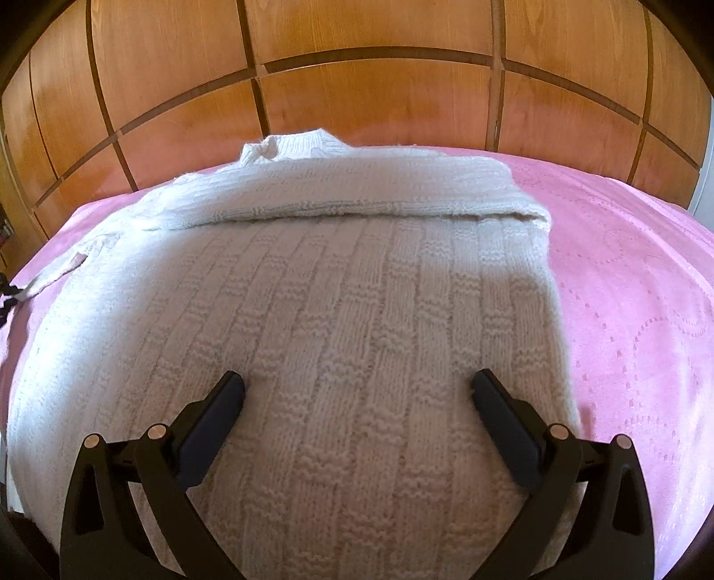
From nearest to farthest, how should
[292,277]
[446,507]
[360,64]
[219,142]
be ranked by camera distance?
1. [446,507]
2. [292,277]
3. [360,64]
4. [219,142]

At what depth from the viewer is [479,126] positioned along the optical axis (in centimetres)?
34.2

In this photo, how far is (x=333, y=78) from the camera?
0.305 metres

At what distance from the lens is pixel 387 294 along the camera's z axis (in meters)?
0.131

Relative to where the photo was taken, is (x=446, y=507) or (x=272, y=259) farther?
(x=272, y=259)

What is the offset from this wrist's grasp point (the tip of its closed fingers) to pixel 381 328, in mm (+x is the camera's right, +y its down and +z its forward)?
(9, -24, -10)

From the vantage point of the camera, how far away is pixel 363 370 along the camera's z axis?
0.353 ft

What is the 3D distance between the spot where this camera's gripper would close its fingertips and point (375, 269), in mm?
53

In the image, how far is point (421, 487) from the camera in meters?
0.079

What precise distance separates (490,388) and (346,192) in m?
0.151

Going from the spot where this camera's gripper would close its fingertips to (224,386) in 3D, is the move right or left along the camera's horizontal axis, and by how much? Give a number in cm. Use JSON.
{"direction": "left", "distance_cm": 5.2}

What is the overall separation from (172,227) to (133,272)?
56 mm

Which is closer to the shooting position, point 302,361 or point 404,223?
point 302,361

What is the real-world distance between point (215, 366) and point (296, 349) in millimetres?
40

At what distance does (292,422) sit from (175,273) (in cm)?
13.5

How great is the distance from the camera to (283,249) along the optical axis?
0.522 ft

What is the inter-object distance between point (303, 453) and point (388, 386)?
0.042m

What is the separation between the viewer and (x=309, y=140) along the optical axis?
0.956 feet

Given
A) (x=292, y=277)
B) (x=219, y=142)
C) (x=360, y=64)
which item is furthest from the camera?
(x=219, y=142)

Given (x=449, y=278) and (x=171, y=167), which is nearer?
(x=449, y=278)

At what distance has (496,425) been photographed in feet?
0.273

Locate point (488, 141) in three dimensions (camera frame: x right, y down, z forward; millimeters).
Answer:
(209, -255, 358)

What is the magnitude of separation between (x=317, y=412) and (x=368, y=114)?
16.06 inches

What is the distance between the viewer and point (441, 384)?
0.103m

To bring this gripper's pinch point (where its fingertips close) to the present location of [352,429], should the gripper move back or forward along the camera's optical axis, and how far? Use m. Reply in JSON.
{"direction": "back", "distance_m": 0.036}

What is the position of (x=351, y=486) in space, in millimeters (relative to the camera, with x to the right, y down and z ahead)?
(-3, 66, 80)

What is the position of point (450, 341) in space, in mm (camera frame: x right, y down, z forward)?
(39, 18, 115)
